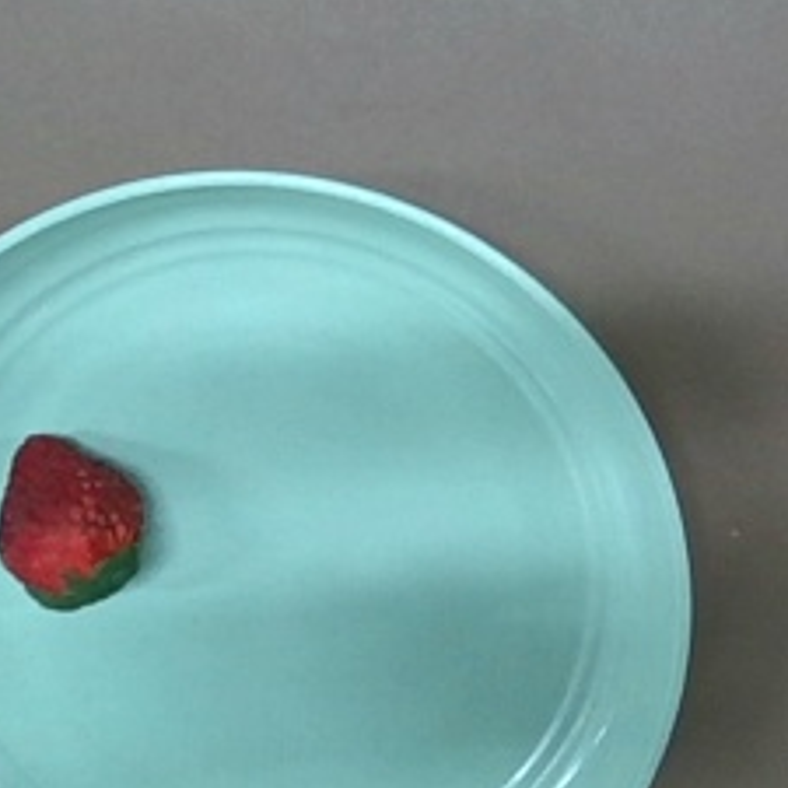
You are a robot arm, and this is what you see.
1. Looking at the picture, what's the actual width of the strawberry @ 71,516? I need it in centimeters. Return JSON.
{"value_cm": 3.0}
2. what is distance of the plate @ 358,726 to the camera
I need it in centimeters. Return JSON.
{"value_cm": 32.7}
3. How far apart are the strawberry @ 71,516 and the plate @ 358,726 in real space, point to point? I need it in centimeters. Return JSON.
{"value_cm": 8.8}
